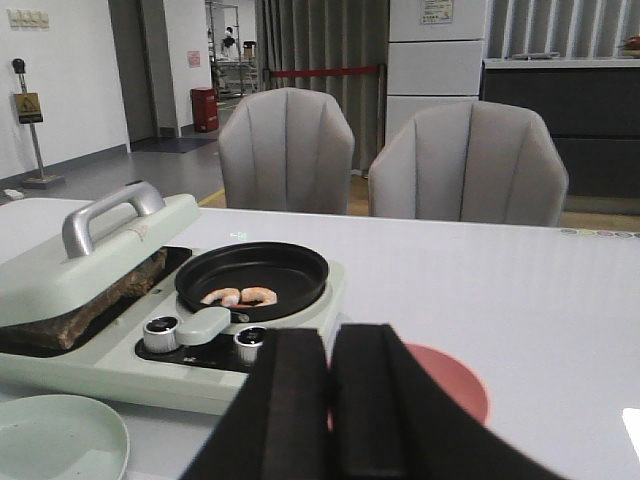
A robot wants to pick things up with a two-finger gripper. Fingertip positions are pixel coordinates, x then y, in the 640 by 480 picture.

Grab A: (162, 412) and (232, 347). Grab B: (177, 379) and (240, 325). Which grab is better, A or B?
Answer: B

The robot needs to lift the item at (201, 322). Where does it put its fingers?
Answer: [[173, 340], [247, 350]]

